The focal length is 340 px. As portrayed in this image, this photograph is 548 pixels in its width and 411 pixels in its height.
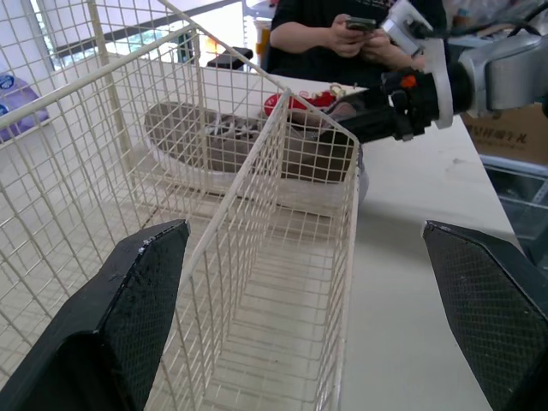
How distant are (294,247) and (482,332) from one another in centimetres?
26.4

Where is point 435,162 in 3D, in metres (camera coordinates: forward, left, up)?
(0.481, -0.226, 0.064)

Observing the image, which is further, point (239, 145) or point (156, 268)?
point (239, 145)

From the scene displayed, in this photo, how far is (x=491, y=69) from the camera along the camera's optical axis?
0.286 metres

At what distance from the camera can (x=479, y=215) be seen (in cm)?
39.4

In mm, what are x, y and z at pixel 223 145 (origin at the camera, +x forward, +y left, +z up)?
(346, 54, 63)

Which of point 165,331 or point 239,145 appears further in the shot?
point 239,145

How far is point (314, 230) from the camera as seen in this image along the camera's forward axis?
13.83 inches

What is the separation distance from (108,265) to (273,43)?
48.41 inches

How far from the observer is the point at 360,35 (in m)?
0.866

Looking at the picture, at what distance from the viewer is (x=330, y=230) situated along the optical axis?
0.353 metres

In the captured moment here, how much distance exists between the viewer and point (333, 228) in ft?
1.165

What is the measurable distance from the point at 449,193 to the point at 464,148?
0.466ft

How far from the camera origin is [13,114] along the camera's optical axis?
11.6 centimetres

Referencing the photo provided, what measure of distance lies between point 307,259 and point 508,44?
0.256 meters

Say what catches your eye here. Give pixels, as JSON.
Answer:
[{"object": "phone", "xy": [361, 24]}]

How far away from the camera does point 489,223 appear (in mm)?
386
